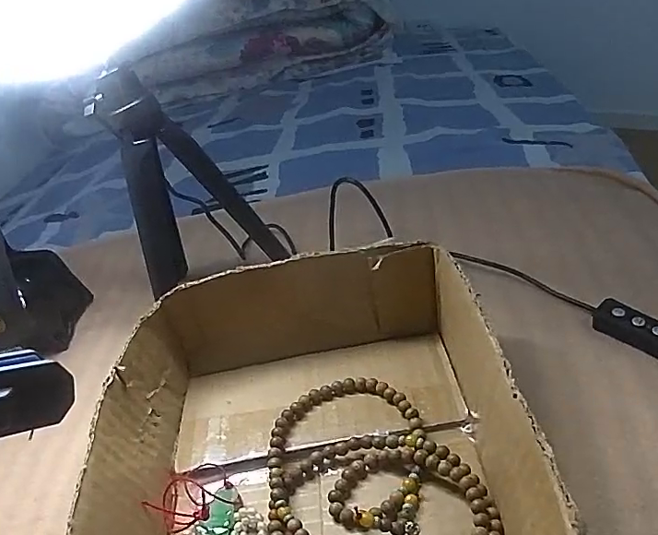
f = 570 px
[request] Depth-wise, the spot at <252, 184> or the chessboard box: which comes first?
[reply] not found
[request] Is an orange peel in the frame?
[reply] no
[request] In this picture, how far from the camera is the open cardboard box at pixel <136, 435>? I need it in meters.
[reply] 0.263
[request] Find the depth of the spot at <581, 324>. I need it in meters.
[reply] 0.328
